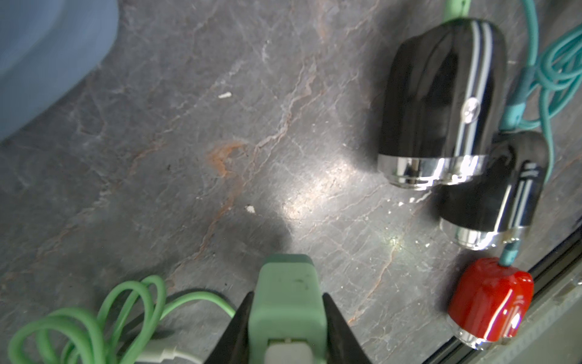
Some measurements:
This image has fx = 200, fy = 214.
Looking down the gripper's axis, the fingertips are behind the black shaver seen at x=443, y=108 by 1.1 in.
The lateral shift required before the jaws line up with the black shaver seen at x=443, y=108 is 2.6 in right.
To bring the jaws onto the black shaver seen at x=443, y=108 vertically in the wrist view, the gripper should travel 3.0 in up.
